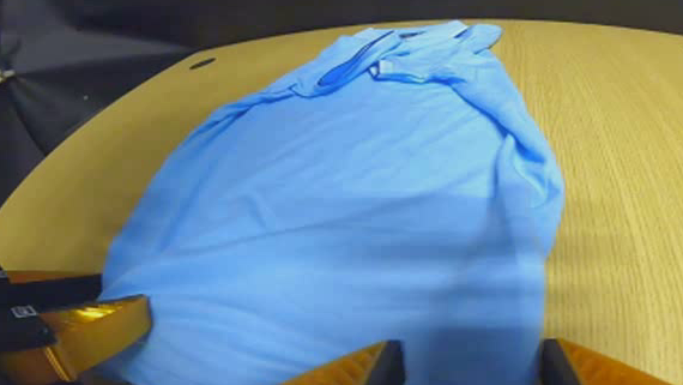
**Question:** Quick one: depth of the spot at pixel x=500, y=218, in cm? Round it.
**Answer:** It's about 20 cm away.

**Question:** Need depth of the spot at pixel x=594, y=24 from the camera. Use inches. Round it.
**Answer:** The spot at pixel x=594, y=24 sits about 20 in away.

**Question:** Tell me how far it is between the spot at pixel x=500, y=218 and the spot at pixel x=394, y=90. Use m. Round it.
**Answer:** Best guess: 0.22 m.

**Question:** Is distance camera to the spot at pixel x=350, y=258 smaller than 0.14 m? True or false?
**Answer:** false

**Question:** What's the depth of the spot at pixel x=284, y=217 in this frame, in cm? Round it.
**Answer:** That's 24 cm.

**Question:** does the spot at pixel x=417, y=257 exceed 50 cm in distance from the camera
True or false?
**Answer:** false

